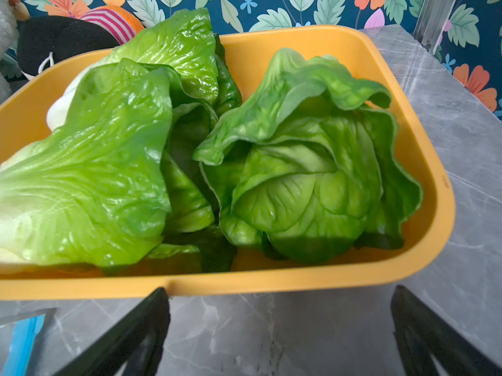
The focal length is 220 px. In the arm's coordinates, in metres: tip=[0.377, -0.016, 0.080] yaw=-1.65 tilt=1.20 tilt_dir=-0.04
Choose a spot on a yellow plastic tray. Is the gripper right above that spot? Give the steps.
Yellow plastic tray: at (15, 125)
Where the gripper would land: (285, 329)
Gap right in the picture ~ -0.239 m
Gap up in the picture ~ 0.137 m
Picture right, in the arm's axes = (cos(yaw), sin(yaw)) = (cos(-1.65), sin(-1.65)) = (-0.079, -0.997)
Picture up, in the arm's axes = (-sin(yaw), cos(yaw)) = (0.997, -0.079)
Move = gap right * picture right + gap up * picture up = -0.239 * (-0.079, -0.997) + 0.137 * (0.997, -0.079) = (0.155, 0.227) m
New position = tip + move = (0.377, -0.016) + (0.155, 0.227) = (0.532, 0.211) m
Distance to move = sqrt(0.155**2 + 0.227**2) = 0.275 m
Lined up (within 0.02 m)? 0.275 >= 0.02, so no
